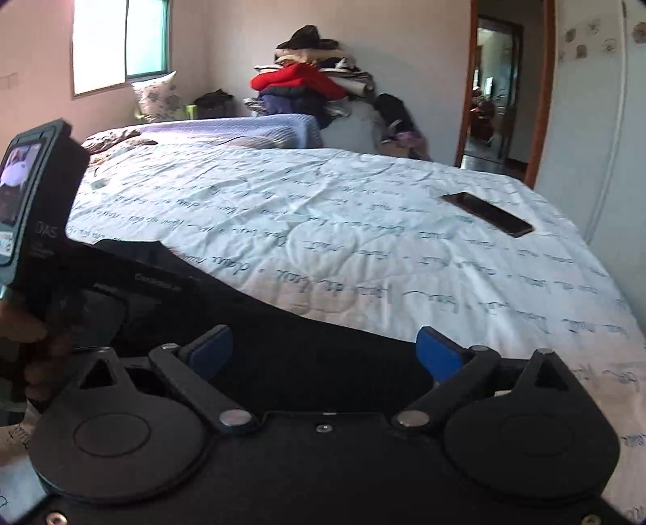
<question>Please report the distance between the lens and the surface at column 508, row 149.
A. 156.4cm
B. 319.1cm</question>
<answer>B.</answer>
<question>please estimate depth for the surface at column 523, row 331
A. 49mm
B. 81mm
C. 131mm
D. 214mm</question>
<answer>D.</answer>
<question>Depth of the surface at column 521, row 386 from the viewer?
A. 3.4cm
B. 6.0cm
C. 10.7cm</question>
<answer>B.</answer>
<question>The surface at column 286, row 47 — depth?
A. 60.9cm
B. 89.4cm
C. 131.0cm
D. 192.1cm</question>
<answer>D.</answer>
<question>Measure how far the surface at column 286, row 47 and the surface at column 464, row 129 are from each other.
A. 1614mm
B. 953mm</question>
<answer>A.</answer>
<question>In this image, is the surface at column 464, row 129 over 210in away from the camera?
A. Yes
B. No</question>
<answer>B.</answer>
